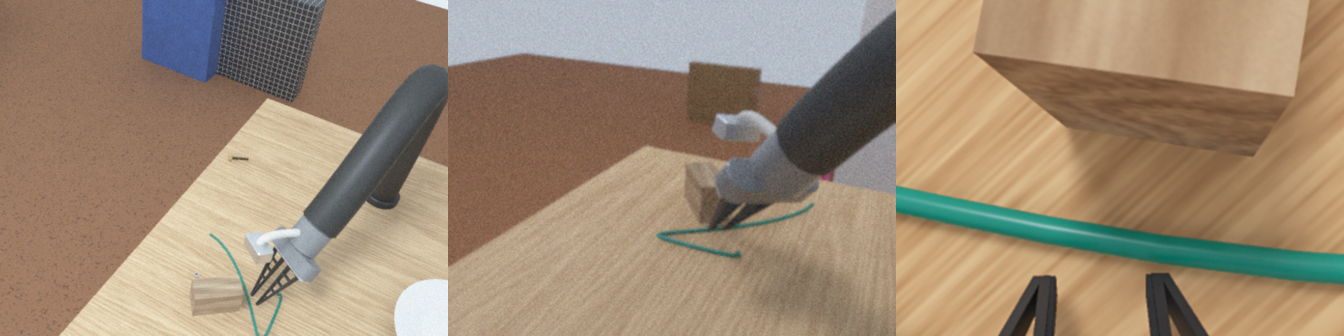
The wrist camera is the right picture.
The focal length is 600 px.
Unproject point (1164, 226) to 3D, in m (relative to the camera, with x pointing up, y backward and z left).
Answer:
(-0.012, -0.125, -0.009)

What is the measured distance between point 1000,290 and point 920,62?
56 mm

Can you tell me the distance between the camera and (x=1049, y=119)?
13.1cm

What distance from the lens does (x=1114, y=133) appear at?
127 millimetres

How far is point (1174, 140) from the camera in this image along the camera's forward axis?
4.77 inches

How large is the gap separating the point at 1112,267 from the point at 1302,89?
5.4cm

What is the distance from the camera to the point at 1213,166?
125 millimetres

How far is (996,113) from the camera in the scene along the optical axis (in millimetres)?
133

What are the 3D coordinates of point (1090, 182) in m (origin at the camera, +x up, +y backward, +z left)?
(-0.003, -0.128, 0.006)

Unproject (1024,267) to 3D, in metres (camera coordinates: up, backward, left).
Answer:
(-0.021, -0.128, 0.021)

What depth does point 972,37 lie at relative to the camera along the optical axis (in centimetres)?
13.6

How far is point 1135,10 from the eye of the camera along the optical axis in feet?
0.24

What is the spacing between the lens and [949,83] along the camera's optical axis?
0.14 meters

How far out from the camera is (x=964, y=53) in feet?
0.45
